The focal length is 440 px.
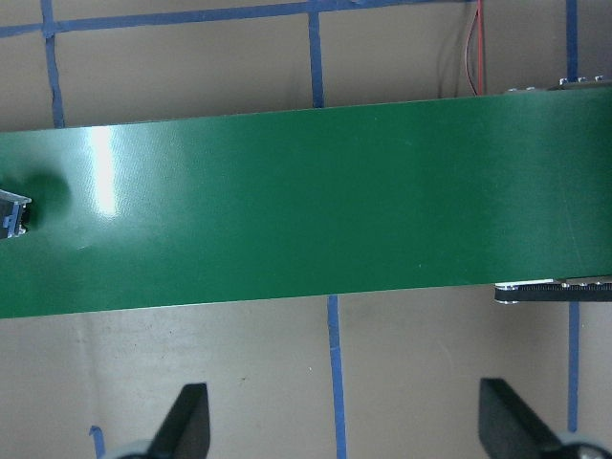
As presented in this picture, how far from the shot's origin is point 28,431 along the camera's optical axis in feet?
1.48

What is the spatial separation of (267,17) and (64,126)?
0.21 metres

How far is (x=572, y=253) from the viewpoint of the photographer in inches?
14.14

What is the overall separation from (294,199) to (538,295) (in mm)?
228

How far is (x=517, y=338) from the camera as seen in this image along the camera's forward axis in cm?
44.4

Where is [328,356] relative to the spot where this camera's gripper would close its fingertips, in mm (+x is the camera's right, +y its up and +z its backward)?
(9, -69, -284)

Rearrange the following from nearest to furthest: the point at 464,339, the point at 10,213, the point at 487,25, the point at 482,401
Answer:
the point at 482,401, the point at 10,213, the point at 487,25, the point at 464,339

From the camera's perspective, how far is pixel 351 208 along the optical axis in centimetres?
35.3

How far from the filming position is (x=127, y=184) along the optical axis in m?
0.35

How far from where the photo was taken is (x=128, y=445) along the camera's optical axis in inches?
17.87

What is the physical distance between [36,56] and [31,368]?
0.30 m

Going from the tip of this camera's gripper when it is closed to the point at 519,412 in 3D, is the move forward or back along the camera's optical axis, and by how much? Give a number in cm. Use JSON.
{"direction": "back", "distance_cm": 4.0}

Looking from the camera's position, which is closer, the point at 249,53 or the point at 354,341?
the point at 249,53

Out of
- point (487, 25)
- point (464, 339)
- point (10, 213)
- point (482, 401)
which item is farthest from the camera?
point (464, 339)

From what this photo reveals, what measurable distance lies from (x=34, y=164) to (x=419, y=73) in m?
0.34

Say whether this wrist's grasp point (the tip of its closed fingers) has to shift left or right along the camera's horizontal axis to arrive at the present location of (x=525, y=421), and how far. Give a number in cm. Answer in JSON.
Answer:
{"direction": "right", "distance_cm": 4.5}

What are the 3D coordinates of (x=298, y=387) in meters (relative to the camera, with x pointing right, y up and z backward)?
(-0.009, -0.159, -0.448)

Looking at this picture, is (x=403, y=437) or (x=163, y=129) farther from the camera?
(x=403, y=437)

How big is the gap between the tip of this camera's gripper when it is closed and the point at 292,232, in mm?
205

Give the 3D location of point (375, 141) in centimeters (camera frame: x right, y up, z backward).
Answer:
(5.2, 6.9, -34.6)

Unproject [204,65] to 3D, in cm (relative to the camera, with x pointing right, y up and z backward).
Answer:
(-9.5, 15.1, -40.8)

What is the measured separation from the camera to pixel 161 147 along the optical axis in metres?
0.35

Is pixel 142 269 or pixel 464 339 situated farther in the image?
pixel 464 339

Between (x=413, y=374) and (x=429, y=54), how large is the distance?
30.9 cm

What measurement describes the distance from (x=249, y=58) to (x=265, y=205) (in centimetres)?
14.9

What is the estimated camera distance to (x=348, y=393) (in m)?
0.45

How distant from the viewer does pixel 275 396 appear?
449mm
